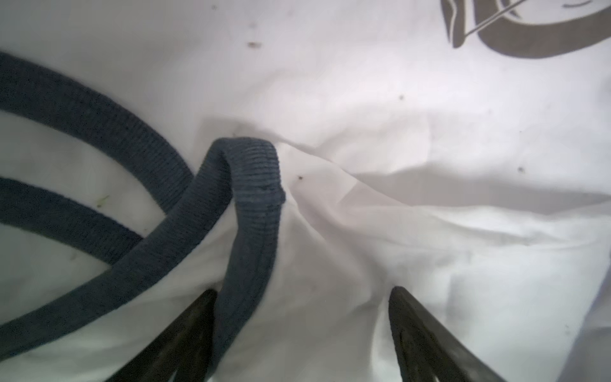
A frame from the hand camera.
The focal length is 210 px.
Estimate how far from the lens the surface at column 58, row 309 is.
8.8 cm or so.
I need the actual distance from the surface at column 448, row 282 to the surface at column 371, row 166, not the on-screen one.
Looks like 6.3 cm.
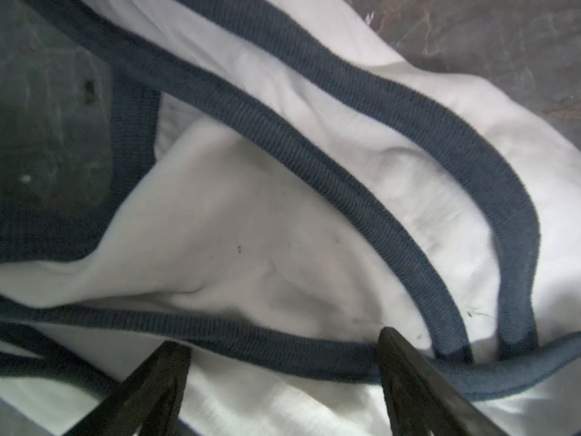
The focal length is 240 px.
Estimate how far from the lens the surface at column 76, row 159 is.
8.9 cm or so.
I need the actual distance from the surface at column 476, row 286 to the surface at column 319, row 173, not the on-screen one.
Looks like 7.9 cm.
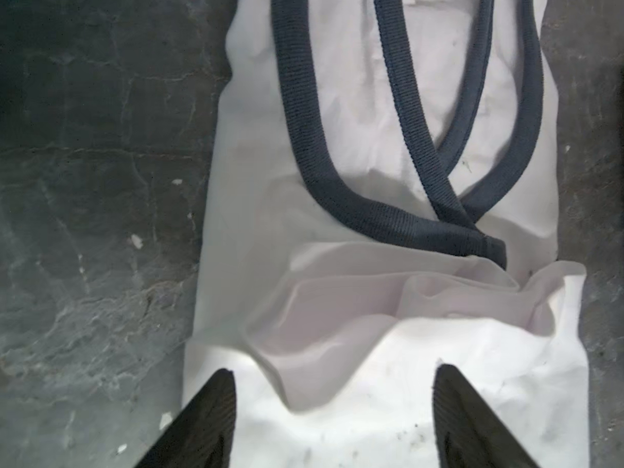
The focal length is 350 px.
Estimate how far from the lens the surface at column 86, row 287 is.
14.0 cm or so.
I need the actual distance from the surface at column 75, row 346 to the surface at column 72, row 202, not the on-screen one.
Looks like 5.1 cm.
